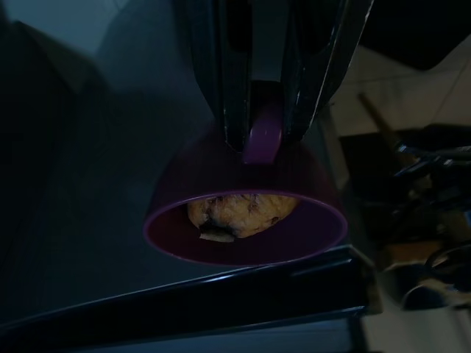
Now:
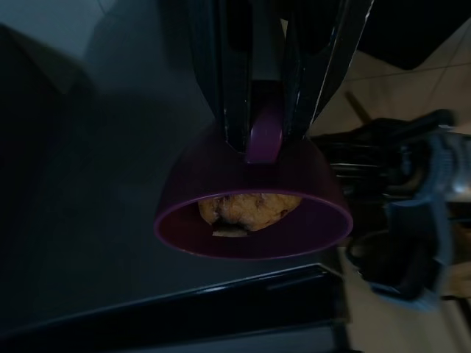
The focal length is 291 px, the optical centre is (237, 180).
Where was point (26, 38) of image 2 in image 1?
[40, 35]
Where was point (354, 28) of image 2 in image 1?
on the gripper
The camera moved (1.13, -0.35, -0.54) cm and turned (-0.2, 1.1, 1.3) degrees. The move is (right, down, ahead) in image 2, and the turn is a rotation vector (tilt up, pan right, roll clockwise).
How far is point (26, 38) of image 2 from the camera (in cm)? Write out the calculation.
Match in image 1: (40, 35)
Lens distortion: small
Without the rotation = (40, 35) rotated by (0.2, -1.1, -1.3) degrees = (28, 36)
Disparity in x = 28 - 26 = 2 px, too small to triangulate
Estimated depth: about 87.8 cm
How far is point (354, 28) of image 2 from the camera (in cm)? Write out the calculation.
Match in image 1: it moves with the camera, so can't triangulate
Estimated depth: about 6.5 cm
